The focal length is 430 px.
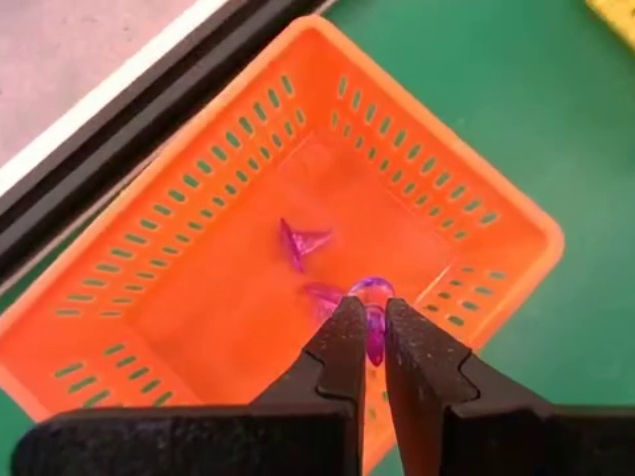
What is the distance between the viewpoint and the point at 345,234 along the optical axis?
0.186 metres

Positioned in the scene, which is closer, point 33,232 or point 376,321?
point 376,321

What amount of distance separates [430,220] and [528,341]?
0.225ft

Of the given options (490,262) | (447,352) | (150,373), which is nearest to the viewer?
(447,352)

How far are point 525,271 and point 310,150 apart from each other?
0.336 ft

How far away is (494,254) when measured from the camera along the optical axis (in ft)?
0.499

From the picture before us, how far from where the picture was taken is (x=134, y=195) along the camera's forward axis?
136 mm

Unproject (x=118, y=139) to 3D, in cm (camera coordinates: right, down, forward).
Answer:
(-8.5, -4.2, 18.6)

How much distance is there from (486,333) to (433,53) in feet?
0.437

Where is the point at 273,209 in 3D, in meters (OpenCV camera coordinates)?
(-0.019, -0.012, 0.187)

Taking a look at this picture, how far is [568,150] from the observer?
188 millimetres

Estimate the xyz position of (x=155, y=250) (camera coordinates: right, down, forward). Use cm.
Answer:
(-6.2, 0.5, 16.6)

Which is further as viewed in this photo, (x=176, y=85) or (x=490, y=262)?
(x=176, y=85)

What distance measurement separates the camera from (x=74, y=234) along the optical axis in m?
0.196

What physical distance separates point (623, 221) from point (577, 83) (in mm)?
66

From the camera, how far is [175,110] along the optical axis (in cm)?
19.0

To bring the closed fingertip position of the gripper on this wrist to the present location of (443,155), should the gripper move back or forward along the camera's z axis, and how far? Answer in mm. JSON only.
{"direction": "forward", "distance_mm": 28}

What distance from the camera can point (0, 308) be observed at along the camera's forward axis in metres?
0.195

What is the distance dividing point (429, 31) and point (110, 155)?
153 millimetres

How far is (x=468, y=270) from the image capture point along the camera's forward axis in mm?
167

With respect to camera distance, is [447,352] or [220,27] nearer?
[447,352]

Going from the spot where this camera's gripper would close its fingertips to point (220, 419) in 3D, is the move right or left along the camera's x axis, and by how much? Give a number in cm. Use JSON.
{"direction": "left", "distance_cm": 2.3}

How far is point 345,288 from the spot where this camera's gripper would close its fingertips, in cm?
7.5

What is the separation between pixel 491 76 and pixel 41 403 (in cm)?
21.5

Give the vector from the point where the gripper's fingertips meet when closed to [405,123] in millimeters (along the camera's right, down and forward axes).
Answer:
(14, -58, 31)

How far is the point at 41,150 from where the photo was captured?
0.188 metres

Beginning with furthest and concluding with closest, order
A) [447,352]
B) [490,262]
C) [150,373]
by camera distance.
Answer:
[150,373] → [490,262] → [447,352]
